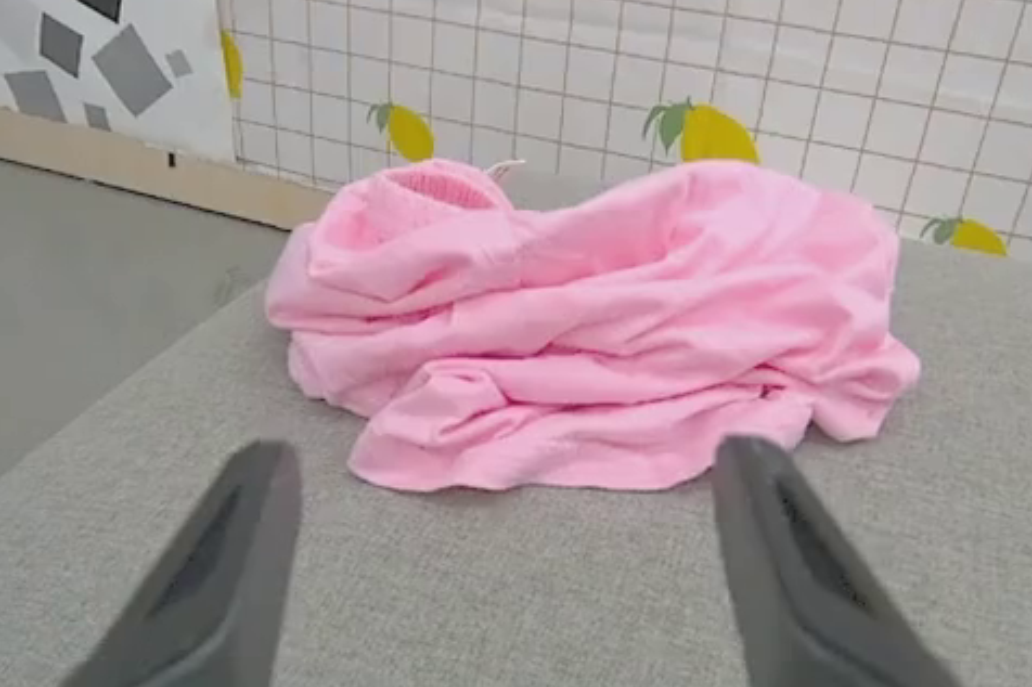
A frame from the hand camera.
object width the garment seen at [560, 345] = 8.9 centimetres
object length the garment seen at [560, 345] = 20.6 centimetres
